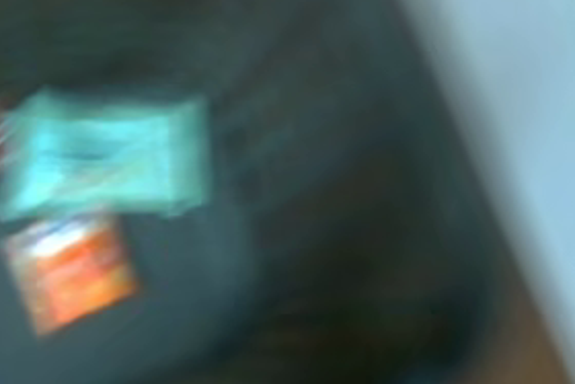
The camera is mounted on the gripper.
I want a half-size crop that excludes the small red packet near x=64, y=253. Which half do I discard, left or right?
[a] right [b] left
b
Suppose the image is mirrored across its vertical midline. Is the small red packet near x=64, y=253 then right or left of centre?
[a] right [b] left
a
